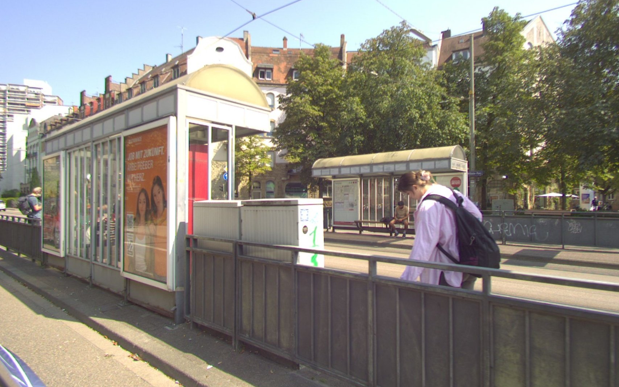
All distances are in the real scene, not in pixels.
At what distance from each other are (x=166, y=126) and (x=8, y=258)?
7.98 metres

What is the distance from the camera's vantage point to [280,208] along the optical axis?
3.04 metres

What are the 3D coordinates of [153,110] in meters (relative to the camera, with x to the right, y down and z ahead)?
(-1.87, -0.97, 4.31)

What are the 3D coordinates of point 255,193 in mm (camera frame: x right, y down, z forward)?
(-482, -3, 3186)

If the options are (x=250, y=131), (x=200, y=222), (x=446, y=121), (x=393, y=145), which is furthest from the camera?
(x=393, y=145)

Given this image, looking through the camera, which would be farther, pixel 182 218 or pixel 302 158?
pixel 302 158

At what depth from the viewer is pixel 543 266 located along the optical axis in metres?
7.97

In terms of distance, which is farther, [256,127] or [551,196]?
[551,196]

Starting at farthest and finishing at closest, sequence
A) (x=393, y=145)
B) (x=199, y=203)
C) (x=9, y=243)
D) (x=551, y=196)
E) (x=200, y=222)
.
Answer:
(x=551, y=196) > (x=393, y=145) > (x=9, y=243) > (x=200, y=222) > (x=199, y=203)

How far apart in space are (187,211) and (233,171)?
2.53ft

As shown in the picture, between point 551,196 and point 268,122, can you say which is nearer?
point 268,122

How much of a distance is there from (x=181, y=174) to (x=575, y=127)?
669 inches

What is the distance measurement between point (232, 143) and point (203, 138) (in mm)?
386

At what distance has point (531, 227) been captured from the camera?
10.1m

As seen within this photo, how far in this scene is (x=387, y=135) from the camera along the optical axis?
21.5m

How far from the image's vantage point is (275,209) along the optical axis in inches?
120

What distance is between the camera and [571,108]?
15280 mm

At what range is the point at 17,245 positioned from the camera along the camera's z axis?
887cm

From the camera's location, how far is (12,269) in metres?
7.47

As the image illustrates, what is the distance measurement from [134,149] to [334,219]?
1059cm

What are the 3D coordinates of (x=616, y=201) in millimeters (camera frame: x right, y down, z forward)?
(46567, 1116, 55117)

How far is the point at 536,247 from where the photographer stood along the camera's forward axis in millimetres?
9898

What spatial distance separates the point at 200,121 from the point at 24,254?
23.8 ft
